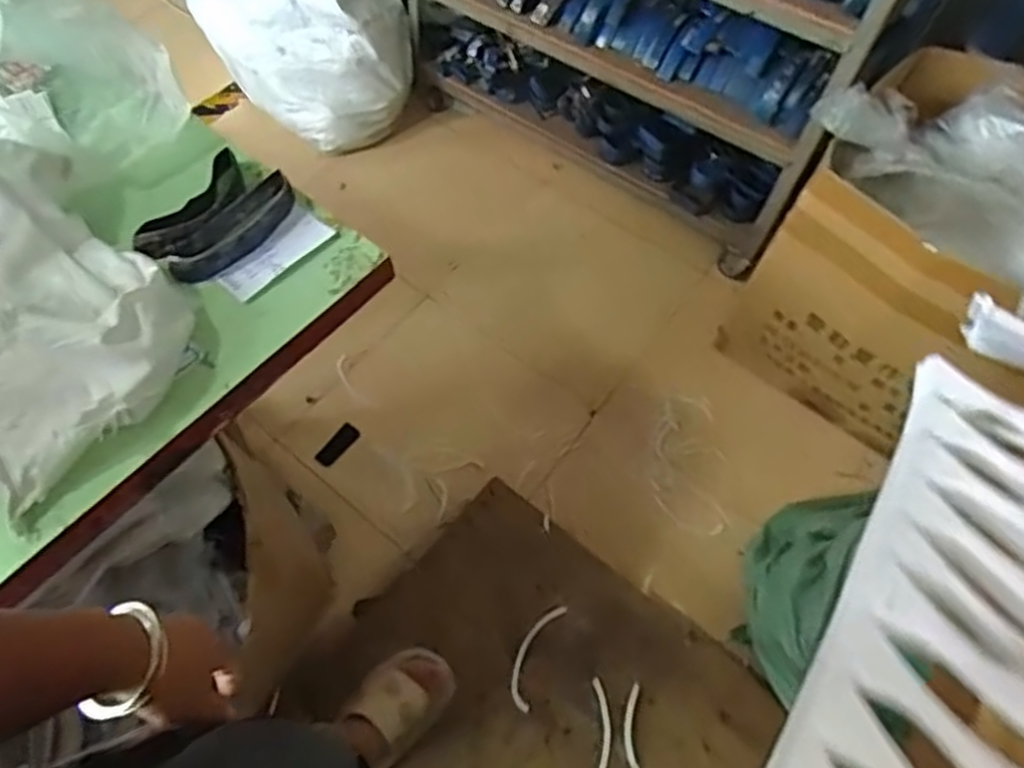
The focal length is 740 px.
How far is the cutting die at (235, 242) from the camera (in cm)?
97.8
